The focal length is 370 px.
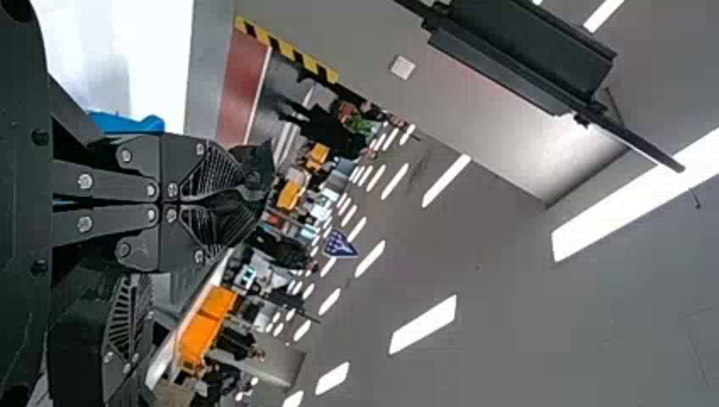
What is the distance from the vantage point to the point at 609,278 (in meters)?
2.017

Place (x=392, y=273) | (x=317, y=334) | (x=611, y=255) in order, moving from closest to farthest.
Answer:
1. (x=611, y=255)
2. (x=392, y=273)
3. (x=317, y=334)

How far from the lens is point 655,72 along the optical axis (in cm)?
249.8

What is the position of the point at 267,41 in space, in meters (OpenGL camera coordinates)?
(-0.646, 1.119, -2.543)

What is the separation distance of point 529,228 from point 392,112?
4.767ft

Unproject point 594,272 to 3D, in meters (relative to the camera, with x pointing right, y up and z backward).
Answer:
(1.375, -0.412, -2.138)

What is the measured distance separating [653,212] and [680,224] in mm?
172

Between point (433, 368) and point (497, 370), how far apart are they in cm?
88.2

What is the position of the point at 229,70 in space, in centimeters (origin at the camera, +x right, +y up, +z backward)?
(-104.4, 105.8, -293.0)

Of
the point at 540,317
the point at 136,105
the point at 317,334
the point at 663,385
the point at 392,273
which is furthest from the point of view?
the point at 317,334

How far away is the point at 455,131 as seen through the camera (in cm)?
262.4

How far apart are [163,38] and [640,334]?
2.175 metres

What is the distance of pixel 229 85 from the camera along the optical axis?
309.2 centimetres

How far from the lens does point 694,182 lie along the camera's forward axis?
182.0cm

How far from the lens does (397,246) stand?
5.893 metres

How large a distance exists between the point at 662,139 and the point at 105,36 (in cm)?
272.0

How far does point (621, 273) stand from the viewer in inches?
77.13

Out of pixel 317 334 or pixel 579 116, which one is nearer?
pixel 579 116

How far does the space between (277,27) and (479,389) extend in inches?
112.00

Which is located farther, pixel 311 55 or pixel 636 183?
pixel 311 55

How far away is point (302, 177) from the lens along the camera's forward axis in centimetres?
959.8

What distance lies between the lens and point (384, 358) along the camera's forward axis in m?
4.278

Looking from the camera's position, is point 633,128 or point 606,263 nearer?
point 606,263
